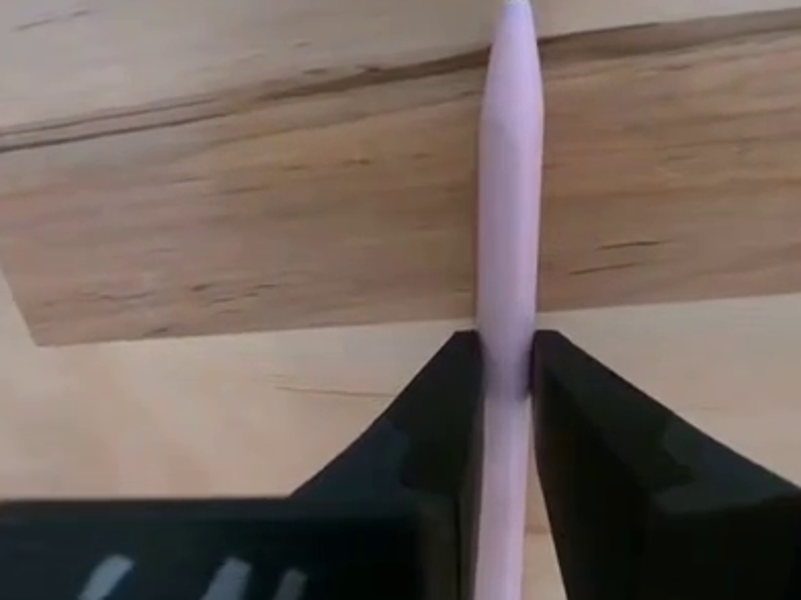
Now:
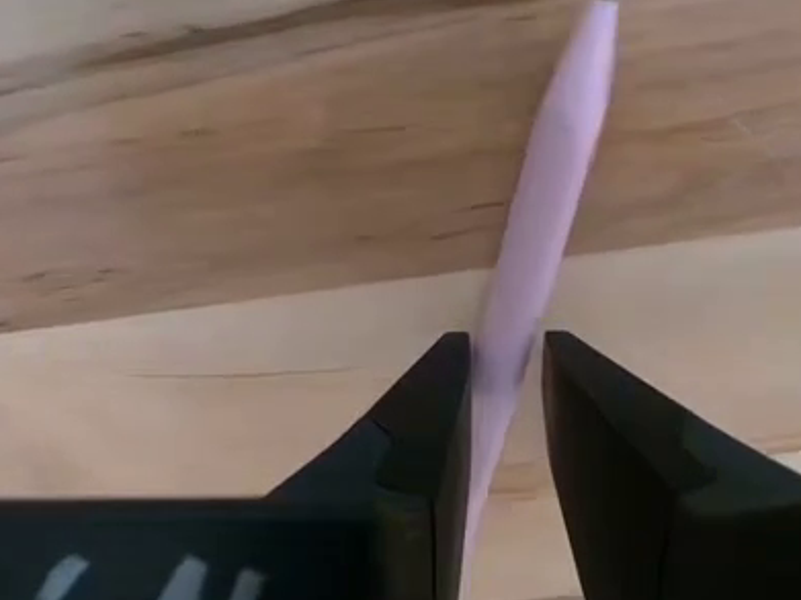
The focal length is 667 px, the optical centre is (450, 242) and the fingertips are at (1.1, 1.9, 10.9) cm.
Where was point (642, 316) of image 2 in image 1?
[772, 363]
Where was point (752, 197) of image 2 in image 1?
out of view
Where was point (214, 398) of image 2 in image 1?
[331, 412]
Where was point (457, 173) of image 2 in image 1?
[599, 212]
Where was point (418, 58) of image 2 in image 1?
[572, 102]
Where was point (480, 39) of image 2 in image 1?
[634, 87]
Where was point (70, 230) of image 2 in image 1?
[237, 246]
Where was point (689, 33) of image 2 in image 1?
out of view
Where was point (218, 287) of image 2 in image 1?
[360, 308]
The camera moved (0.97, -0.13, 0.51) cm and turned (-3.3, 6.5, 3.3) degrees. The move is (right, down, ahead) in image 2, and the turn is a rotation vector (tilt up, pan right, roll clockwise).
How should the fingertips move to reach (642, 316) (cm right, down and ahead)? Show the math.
In image 1: (772, 363)
Lens distortion: small
Without the rotation = (772, 363) rotated by (3.3, -6.5, -3.3) degrees = (686, 303)
Parallax in x = 686 - 642 = 44 px
Pixels from centre = 686 - 450 = 236 px
Depth = (focal length · move right - pixels from centre · move ahead) / parallax = (667 · 0.97 - 236 · 0.51) / 44 = (646.99 - 120.36) / 44 = 526.63 / 44 = 12.0 cm
Right of the camera = (x - centre x) · depth / focal length = (642 - 450) · 12.0 / 667 = 3.5 cm
Down from the camera = (y - centre y) · depth / focal length = (316 - 242) · 12.0 / 667 = 1.3 cm
Offset = (right, down, depth) - fingertips = (3.5, 1.3, 12.0) - (1.1, 1.9, 10.9) = (2.4, -0.6, 1.1) cm
Between the fingers? maybe
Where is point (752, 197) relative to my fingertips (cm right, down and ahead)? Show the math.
In image 1: out of view, so can't triangulate
Depth ≈ 10.4 cm
Right of the camera = (x - centre x) · depth / focal length = (752 - 450) · 10.4 / 667 = 4.7 cm
Down from the camera = (y - centre y) · depth / focal length = (197 - 242) · 10.4 / 667 = -0.7 cm
Offset = (right, down, depth) - fingertips = (4.7, -0.7, 10.4) - (1.1, 1.9, 10.9) = (3.6, -2.6, -0.5) cm
Between the fingers? no
